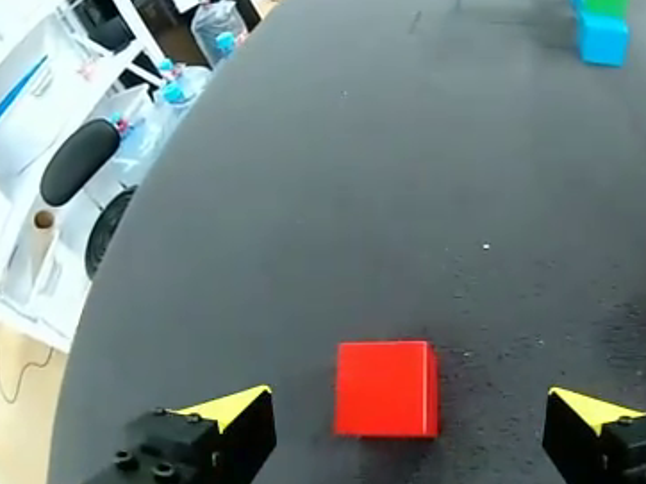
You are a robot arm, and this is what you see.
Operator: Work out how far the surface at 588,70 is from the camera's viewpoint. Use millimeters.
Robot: approximately 186 millimeters
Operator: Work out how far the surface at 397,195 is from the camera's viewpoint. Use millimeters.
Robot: approximately 183 millimeters
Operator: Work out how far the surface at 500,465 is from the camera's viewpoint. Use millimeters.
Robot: approximately 106 millimeters
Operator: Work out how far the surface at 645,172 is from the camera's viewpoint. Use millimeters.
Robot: approximately 138 millimeters
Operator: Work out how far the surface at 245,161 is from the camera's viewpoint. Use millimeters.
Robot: approximately 238 millimeters
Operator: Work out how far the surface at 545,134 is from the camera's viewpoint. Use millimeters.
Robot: approximately 171 millimeters
